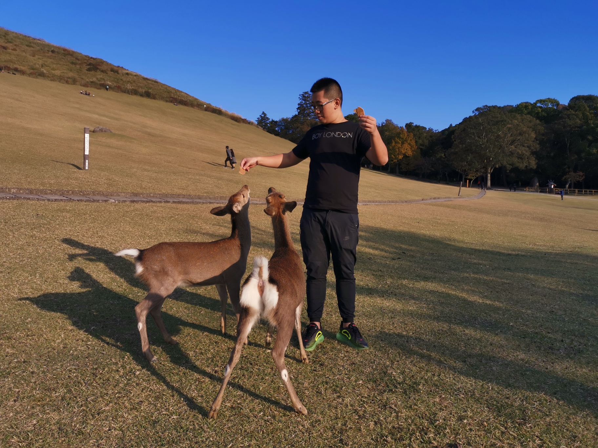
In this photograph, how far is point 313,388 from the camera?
320 cm

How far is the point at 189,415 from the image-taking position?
278cm

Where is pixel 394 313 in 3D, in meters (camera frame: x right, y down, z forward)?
(1.19, 1.13, 5.04)

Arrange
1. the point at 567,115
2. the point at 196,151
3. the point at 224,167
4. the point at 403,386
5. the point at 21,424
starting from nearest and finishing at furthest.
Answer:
the point at 21,424 → the point at 403,386 → the point at 224,167 → the point at 196,151 → the point at 567,115

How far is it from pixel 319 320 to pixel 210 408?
1547 mm

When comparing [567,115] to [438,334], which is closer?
[438,334]

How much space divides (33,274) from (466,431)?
5.22 meters

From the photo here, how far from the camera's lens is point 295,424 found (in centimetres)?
274

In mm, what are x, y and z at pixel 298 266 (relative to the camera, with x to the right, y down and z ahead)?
(-1, 384, 3611)

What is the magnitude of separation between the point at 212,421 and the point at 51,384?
1.31 meters

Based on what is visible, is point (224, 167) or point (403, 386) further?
point (224, 167)

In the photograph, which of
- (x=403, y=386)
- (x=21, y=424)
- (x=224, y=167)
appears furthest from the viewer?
(x=224, y=167)

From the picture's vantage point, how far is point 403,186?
3919cm

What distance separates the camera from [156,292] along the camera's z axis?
370 cm

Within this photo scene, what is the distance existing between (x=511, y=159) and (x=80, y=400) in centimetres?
6693

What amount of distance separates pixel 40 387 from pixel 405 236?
9898 mm

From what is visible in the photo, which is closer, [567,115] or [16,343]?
[16,343]

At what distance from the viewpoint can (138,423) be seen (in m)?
2.68

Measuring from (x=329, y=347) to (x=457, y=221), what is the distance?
46.7 ft

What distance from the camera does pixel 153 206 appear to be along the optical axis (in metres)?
11.0

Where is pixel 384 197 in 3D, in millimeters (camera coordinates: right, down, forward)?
(5338, -1670, 25141)

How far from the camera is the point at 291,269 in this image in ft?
11.3

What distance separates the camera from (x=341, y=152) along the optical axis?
3.88 meters
